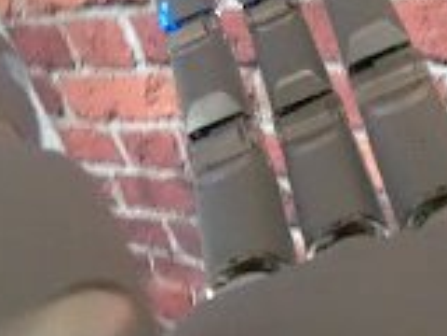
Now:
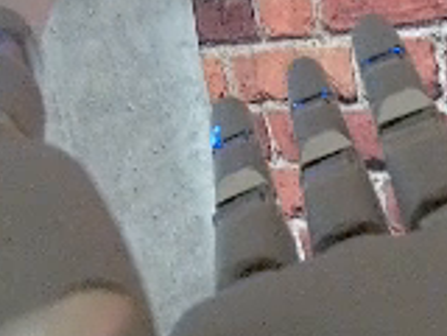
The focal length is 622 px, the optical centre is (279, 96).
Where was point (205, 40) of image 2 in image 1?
out of view
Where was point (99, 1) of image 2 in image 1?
out of view
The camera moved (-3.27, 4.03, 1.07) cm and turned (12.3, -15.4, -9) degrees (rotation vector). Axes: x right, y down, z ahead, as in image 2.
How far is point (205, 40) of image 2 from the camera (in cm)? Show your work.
Match in image 1: out of view, so can't triangulate
Depth ≈ 81.2 cm
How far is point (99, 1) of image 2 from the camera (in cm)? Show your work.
Match in image 1: out of view, so can't triangulate
Depth ≈ 79.8 cm
